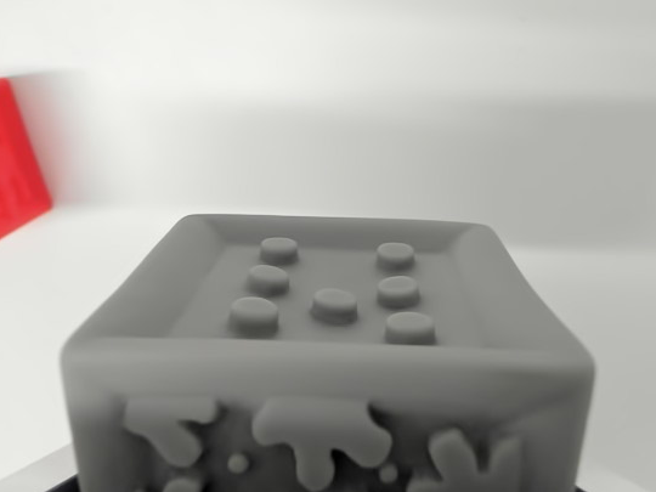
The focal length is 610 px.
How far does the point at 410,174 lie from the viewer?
250 mm

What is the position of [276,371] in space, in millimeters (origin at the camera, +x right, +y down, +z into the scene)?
(-6, 14, 70)

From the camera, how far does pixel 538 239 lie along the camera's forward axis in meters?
0.26

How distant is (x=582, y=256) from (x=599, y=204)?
0.02 meters

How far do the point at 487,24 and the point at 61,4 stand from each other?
161 millimetres

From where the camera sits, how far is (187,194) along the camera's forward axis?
0.25m

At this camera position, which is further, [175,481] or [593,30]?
[593,30]

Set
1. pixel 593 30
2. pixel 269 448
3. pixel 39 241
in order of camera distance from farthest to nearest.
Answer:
pixel 39 241 > pixel 593 30 > pixel 269 448

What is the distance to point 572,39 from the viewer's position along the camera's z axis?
0.771ft

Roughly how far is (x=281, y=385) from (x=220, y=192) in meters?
0.19

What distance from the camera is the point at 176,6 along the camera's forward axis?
0.768ft

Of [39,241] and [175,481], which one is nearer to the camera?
[175,481]

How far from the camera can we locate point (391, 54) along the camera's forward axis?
237 mm

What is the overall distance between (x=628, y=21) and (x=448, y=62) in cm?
6.9

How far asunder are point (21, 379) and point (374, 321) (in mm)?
249

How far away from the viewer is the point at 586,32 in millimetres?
234

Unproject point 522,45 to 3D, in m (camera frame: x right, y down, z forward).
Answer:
(0.075, -0.077, 0.236)

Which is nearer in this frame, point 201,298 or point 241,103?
point 201,298

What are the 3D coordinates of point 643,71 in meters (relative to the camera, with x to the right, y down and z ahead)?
(0.122, -0.068, 0.238)

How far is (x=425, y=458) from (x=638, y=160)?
0.22 meters

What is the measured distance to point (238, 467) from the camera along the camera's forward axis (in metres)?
0.07

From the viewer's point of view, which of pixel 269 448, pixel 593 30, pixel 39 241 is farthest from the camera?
pixel 39 241

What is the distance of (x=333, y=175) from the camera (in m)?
0.25
